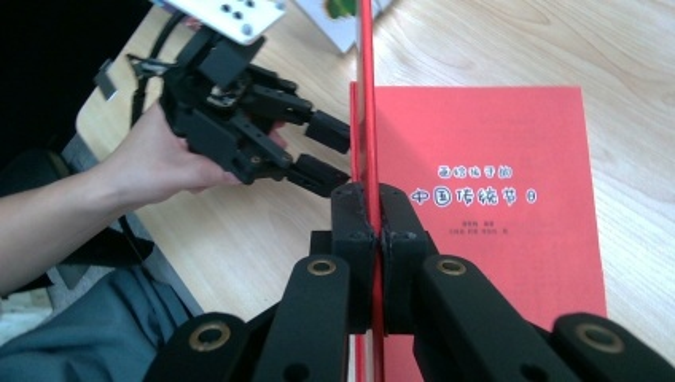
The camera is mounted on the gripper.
From where the picture was taken, the spot at (335, 164) is about 332 mm away.
Seen from the camera, the spot at (261, 269) lies at a depth of 344 mm.
The spot at (172, 48) is at a depth of 426 mm.
Of the spot at (335, 123) and the spot at (223, 118), the one sitting further away is the spot at (335, 123).
The camera sees the spot at (124, 105) at a depth of 443 mm.
